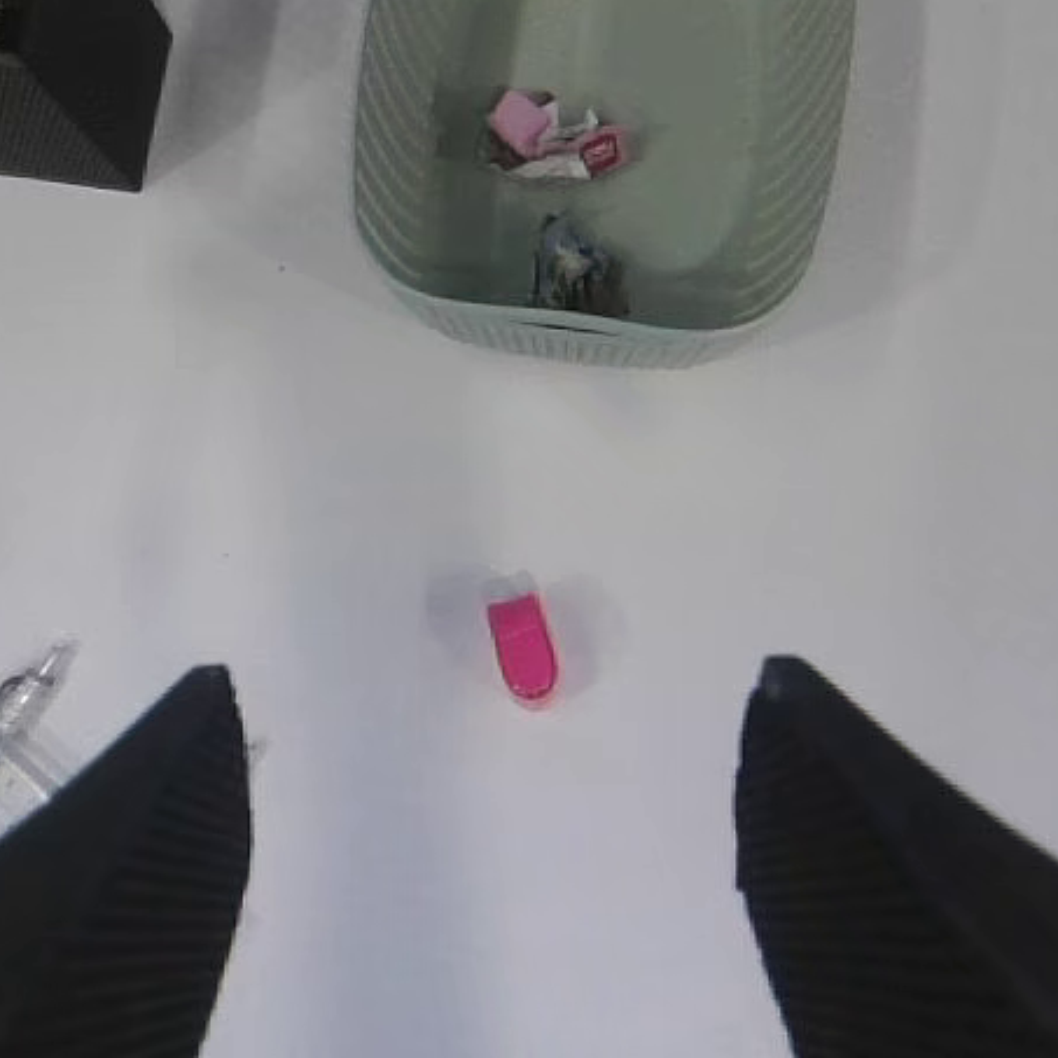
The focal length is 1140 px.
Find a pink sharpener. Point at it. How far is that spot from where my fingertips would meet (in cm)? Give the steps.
Where the fingertips would meet: at (484, 692), depth ≈ 12.1 cm
Pink sharpener: at (519, 624), depth ≈ 39.5 cm
Ahead = object depth − fingertip depth = 39.5 − 12.1 = 27.4 cm
Right of the fingertips ≈ 1.0 cm
Down from the fingertips ≈ 3.4 cm
Total distance = √(ahead² + right² + down²) = √(27.4² + 1.0² + 3.4²) = 27.6 cm
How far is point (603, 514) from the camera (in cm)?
43.1
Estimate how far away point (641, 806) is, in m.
0.410
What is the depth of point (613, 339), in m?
0.359
